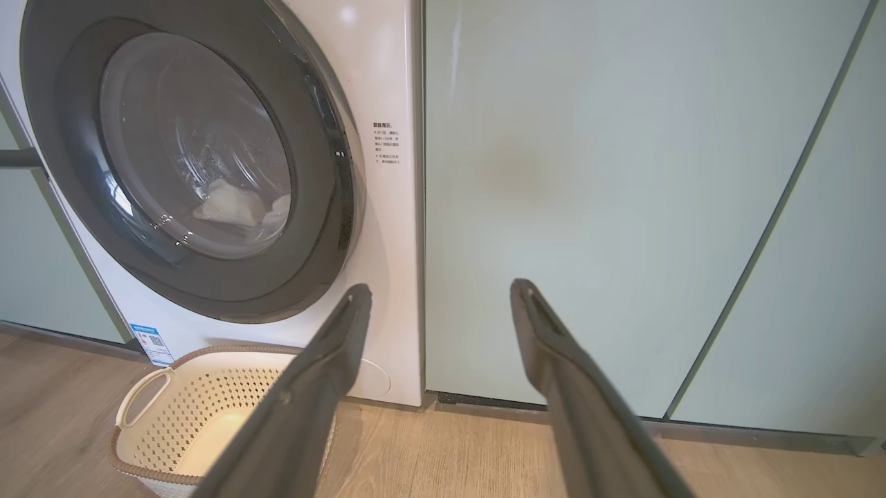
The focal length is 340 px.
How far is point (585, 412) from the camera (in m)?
0.066
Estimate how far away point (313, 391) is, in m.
0.070
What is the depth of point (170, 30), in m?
0.358
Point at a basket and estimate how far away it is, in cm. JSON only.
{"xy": [167, 445], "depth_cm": 54.2}
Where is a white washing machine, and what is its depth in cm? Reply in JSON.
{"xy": [217, 111], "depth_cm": 42.8}
